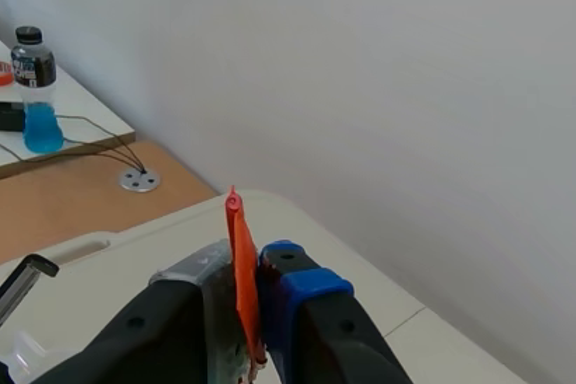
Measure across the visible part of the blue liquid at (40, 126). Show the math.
Actual span ≈ 9.1 cm
Endpoints: (36, 102), (46, 152)
Span in the image = √((46 − 36)² + (152 − 102)²) = 51 px
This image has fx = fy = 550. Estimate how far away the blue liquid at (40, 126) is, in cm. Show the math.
Distance from the camera = focal length × actual span ÷ span in the image = 550 × 9.1 ÷ 51 = 98.1 cm
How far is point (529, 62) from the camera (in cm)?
56.4
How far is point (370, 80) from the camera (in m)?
0.710
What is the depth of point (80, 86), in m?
1.233
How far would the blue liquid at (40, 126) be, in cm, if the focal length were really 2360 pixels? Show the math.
Distance from the camera = focal length × actual span ÷ span in the image = 2360 × 9.1 ÷ 51 = 421.1 cm
